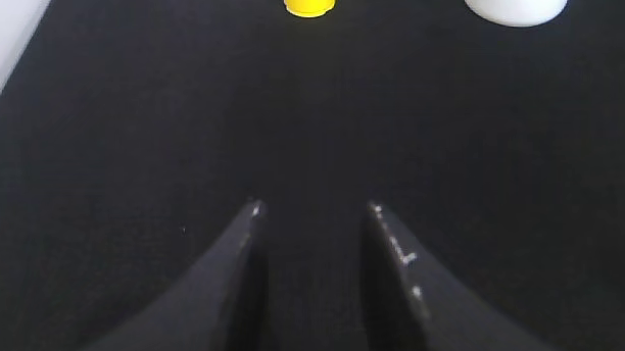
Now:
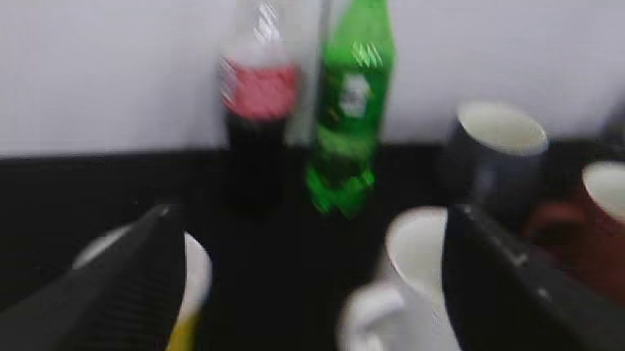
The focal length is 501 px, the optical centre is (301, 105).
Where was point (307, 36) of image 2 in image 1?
out of view
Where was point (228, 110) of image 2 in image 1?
out of view
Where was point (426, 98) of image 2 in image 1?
out of view
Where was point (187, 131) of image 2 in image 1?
out of view
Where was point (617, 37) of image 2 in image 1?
out of view
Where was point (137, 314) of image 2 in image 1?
on the gripper
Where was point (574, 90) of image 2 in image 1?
out of view
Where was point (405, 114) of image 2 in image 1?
out of view
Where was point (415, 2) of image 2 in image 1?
out of view
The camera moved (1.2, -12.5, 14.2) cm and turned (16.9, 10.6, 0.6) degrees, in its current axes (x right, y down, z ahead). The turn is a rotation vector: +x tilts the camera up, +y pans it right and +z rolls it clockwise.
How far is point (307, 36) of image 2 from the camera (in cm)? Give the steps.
In image 1: out of view, so can't triangulate
Estimated depth ≈ 50.5 cm
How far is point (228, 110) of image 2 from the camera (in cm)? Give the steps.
In image 1: out of view, so can't triangulate
Estimated depth ≈ 41.6 cm
